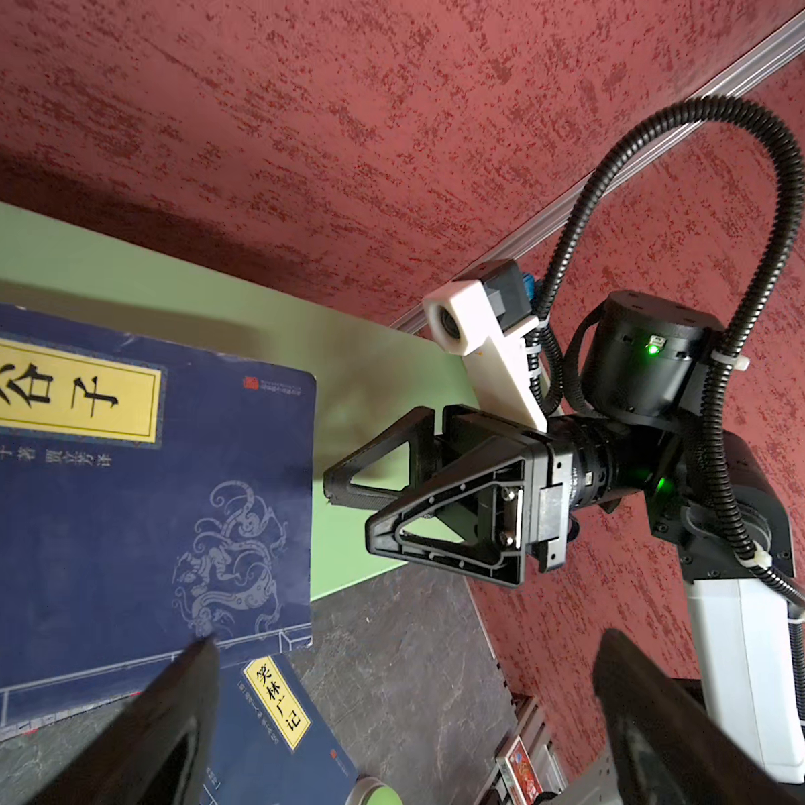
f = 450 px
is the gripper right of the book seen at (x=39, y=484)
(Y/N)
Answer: Y
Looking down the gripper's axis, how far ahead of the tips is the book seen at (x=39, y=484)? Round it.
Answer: 0.07 m
